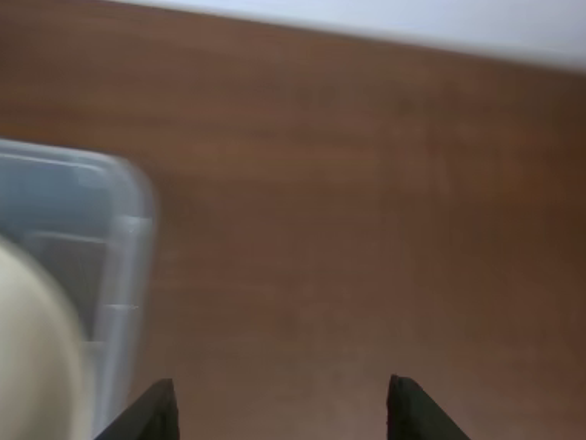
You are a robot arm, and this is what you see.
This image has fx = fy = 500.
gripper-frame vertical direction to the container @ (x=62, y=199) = down
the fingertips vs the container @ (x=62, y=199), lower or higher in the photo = lower
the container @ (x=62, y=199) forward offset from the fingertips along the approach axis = 10.6 in
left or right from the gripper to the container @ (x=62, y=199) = left
